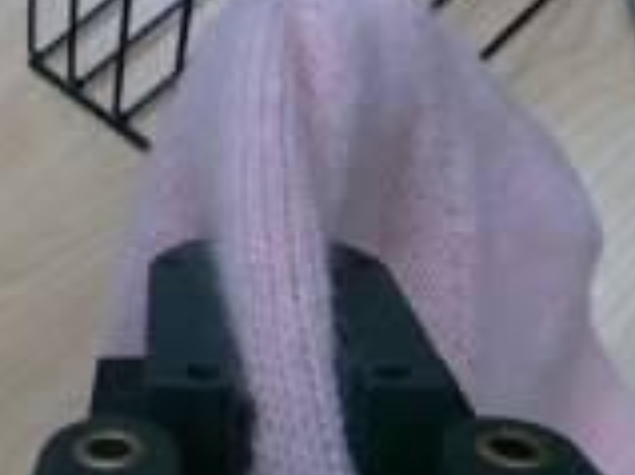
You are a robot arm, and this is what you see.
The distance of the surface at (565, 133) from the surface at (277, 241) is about 10.0 inches.
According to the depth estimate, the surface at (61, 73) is 14.7 inches from the camera.
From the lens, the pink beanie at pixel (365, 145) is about 4.9 inches away.
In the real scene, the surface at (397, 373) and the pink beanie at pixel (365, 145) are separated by 1.9 inches, point to point.
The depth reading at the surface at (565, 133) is 12.9 inches.
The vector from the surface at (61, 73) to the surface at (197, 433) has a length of 12.7 inches.
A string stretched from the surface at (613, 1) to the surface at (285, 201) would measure 11.8 inches.
